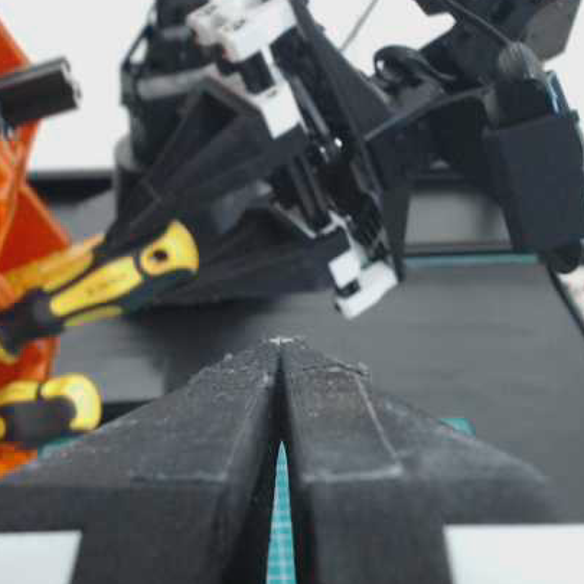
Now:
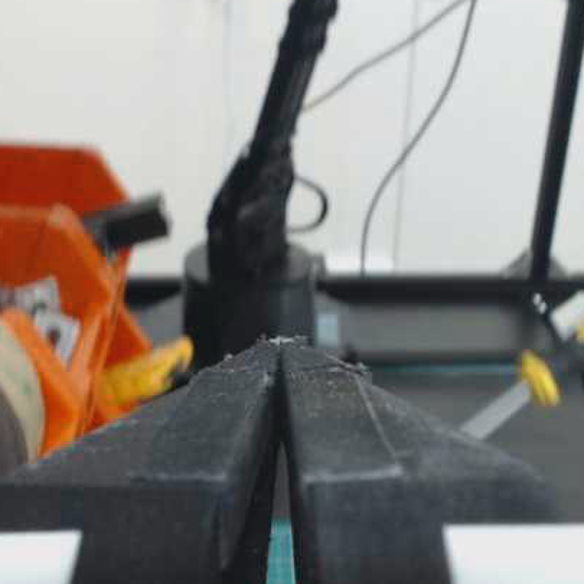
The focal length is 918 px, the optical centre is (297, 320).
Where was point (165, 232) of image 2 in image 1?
[73, 105]
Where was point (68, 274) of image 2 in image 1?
out of view
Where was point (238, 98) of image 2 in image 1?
out of view
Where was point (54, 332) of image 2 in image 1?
out of view
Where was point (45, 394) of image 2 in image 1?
out of view
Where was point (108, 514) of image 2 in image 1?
on the gripper
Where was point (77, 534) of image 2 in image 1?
on the gripper
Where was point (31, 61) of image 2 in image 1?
out of view
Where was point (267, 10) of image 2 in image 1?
out of view
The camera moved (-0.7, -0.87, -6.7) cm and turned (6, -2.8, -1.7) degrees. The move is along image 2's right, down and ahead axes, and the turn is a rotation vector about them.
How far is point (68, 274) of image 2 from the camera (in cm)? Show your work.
In image 1: out of view, so can't triangulate
Depth by eye ~ 43.3 cm
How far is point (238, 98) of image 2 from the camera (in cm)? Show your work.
In image 1: out of view, so can't triangulate
Depth by eye ~ 142.7 cm
